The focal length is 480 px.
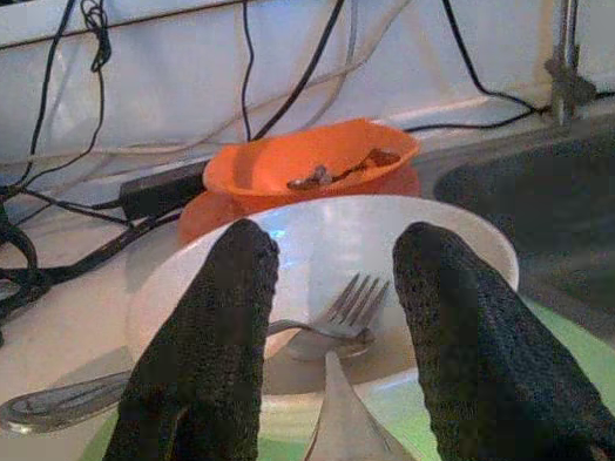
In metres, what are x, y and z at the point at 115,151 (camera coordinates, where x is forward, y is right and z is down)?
(0.537, -0.221, -0.090)

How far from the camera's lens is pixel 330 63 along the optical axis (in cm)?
53.9

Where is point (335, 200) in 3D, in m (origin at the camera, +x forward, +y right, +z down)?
(0.282, 0.016, -0.018)

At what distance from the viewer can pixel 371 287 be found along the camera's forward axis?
0.252m

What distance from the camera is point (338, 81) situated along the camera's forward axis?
549 mm

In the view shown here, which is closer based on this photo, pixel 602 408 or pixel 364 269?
pixel 602 408

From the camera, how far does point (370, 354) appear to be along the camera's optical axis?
223mm

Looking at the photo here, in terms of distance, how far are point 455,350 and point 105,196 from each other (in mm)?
542

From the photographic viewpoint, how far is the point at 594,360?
0.216m

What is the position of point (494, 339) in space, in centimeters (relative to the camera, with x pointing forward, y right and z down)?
(6.6, 2.5, 1.5)

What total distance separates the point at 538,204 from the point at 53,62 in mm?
567

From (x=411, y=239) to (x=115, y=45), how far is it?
51.0 cm

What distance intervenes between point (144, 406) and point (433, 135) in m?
0.572

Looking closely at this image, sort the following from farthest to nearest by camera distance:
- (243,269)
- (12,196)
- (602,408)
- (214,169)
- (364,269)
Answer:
(12,196)
(214,169)
(364,269)
(243,269)
(602,408)

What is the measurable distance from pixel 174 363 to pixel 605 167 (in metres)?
0.618

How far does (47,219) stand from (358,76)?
0.397 m

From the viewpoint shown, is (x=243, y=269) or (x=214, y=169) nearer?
(x=243, y=269)

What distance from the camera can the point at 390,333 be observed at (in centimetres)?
23.1

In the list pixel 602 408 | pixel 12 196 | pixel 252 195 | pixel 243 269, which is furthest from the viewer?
pixel 12 196

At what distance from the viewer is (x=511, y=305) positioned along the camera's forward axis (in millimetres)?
72

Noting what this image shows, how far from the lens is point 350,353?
0.224 m

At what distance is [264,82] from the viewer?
1.772 ft

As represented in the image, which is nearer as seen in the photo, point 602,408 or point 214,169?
point 602,408
